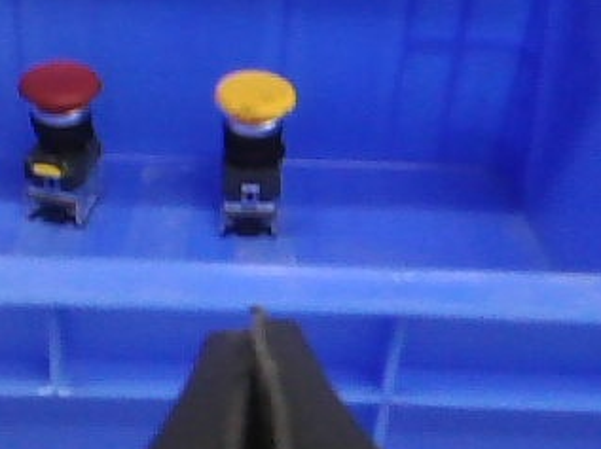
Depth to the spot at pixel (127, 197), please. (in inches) 18.4 in
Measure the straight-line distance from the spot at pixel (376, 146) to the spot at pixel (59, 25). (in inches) 7.0 in
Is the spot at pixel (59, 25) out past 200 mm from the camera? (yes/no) yes
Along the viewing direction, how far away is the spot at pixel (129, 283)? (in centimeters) 16.8 cm
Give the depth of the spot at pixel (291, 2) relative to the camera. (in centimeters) 45.2 cm
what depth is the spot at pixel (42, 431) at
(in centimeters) 19.1 cm
